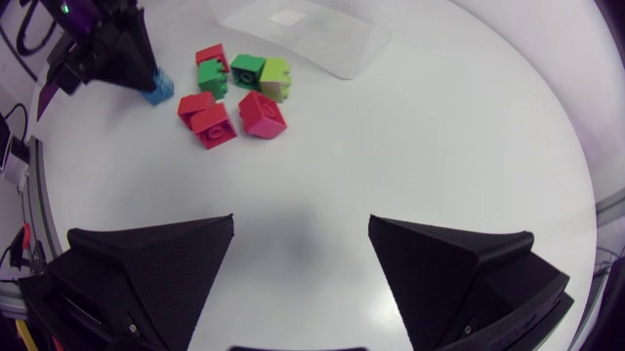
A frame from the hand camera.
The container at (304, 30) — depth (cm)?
Somewhere near 26 centimetres.
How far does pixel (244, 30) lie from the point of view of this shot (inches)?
Somewhere near 10 inches.
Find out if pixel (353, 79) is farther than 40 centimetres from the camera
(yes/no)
no
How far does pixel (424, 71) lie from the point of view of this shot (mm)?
Depth: 233 millimetres.
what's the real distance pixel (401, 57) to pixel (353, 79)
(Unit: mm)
Around 89 millimetres, point to point.
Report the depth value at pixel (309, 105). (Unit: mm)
Pixel (309, 105) sits about 208 millimetres away.
